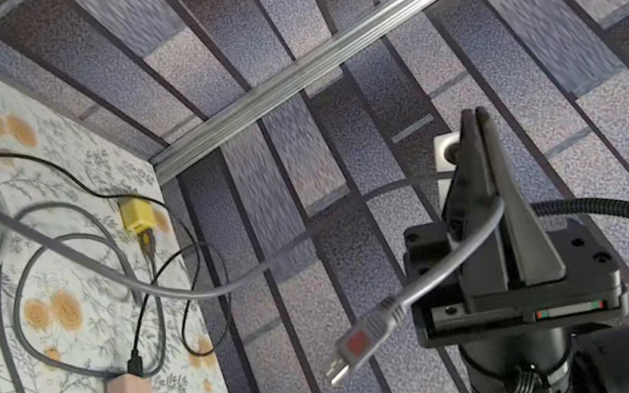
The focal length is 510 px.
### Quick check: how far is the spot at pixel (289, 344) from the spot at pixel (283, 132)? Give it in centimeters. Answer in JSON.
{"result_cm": 32.6}

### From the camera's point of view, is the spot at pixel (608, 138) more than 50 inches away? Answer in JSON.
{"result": false}

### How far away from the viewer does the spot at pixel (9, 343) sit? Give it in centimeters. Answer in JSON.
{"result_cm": 41.7}

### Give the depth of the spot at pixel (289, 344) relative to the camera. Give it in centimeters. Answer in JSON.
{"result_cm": 79.0}

